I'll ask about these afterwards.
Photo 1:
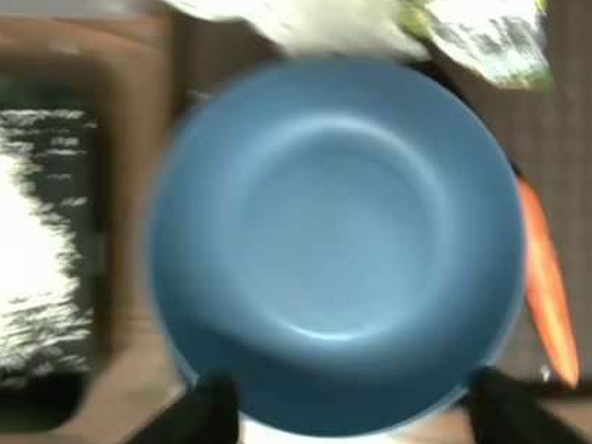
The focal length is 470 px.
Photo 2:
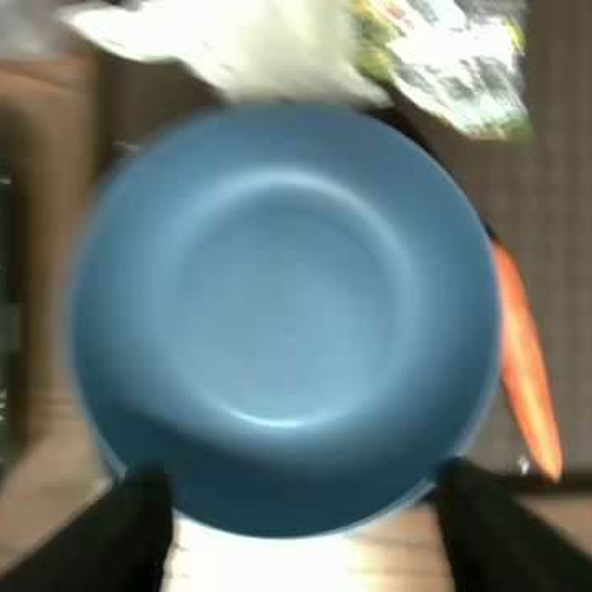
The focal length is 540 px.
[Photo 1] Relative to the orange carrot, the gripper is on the left.
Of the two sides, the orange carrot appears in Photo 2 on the right.
